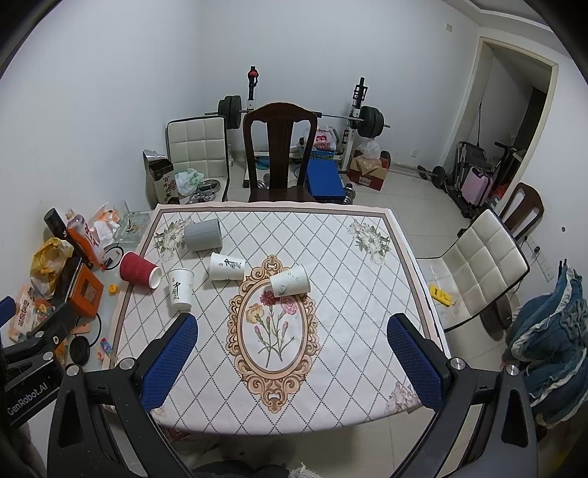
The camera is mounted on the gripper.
From where this photo was taken, how far away is the white paper cup located at [293, 281]?
(1) 920 mm
(2) 540 mm
(3) 1567 mm
(4) 317 mm
Answer: (2)
Before I do anything, I need to know how wide the white paper cup located at [293, 281] is.
(1) 62 mm
(2) 266 mm
(3) 550 mm
(4) 129 mm
Answer: (1)
How long is the white paper cup located at [293, 281], as best you can tell?
(1) 332 mm
(2) 173 mm
(3) 90 mm
Answer: (3)
Distance between the red ribbed cup located at [135, 269] and the plain white cup located at [180, 278] please
(1) 143 mm
(2) 226 mm
Answer: (1)
